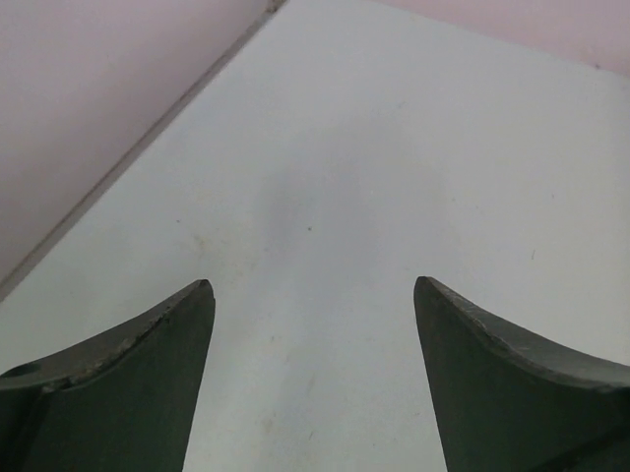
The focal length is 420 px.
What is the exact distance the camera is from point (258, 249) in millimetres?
286

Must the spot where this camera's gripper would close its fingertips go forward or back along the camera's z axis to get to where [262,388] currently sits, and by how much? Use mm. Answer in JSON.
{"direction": "forward", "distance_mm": 84}

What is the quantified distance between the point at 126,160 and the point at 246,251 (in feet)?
0.418

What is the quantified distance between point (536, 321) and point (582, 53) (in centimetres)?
34.3

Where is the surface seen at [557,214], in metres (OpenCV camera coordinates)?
(0.192, -0.017, 0.332)

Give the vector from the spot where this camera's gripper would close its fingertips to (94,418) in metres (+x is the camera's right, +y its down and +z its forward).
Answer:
(-0.037, 0.014, -0.076)

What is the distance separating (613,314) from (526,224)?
84 mm

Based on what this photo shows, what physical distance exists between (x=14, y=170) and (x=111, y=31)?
11.8cm

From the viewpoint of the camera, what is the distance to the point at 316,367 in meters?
0.243

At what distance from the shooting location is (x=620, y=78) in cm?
46.0

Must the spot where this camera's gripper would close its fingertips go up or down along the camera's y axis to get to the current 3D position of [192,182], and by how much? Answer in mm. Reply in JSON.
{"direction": "up", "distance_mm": 58}

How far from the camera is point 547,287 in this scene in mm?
291

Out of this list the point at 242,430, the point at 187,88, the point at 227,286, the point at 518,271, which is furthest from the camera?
the point at 187,88

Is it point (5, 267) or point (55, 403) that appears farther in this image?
point (5, 267)

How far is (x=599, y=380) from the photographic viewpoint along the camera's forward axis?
0.061 metres

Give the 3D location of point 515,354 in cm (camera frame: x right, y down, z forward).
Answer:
(3.9, 2.3, 8.1)

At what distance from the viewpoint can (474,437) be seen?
0.095 metres

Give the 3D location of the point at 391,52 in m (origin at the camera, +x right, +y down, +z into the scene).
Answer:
(0.081, -0.194, 0.446)

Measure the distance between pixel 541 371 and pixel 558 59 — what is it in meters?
0.513

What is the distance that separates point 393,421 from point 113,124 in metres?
0.294

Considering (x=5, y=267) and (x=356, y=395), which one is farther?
(x=5, y=267)

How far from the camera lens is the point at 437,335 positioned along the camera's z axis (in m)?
0.124

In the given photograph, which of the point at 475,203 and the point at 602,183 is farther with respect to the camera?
the point at 602,183

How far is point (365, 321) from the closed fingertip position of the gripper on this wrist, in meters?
0.124

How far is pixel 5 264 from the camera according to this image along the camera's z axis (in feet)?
0.921

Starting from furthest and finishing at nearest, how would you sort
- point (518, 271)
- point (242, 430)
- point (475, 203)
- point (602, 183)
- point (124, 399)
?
point (602, 183) → point (475, 203) → point (518, 271) → point (242, 430) → point (124, 399)

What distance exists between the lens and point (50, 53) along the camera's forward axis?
260 millimetres
